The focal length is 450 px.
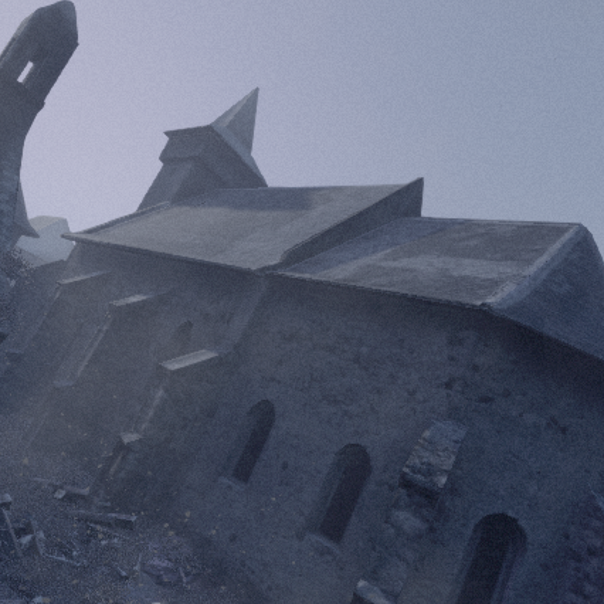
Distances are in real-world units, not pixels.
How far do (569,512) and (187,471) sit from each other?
8667mm

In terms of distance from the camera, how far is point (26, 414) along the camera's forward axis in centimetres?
1671

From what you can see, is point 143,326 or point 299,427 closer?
point 299,427

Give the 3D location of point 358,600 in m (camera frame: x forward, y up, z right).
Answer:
(6.20, -4.44, 0.83)

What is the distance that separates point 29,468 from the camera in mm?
11687

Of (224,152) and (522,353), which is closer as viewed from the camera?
(522,353)

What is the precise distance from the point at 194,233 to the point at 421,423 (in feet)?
40.6

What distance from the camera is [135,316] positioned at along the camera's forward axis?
47.9 ft

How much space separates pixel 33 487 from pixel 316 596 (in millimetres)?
7071

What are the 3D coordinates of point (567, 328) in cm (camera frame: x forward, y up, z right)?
(842, -52, 521)

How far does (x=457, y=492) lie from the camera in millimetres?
7554

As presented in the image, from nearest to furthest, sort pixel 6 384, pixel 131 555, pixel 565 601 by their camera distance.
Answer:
pixel 565 601 → pixel 131 555 → pixel 6 384

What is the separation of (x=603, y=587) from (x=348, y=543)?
14.1ft

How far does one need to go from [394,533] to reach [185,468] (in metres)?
6.50

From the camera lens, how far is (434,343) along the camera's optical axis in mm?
8779

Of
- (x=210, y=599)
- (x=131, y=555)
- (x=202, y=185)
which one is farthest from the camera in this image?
(x=202, y=185)

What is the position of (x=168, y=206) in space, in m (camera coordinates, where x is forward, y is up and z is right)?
(24.07, 4.57, -6.51)

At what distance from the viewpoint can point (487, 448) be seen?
25.4 ft

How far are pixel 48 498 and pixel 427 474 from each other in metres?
8.25

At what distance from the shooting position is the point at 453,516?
7.45 metres

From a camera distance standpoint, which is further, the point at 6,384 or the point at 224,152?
the point at 224,152

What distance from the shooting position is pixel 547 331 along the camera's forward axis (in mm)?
7925

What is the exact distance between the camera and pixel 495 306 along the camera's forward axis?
320 inches
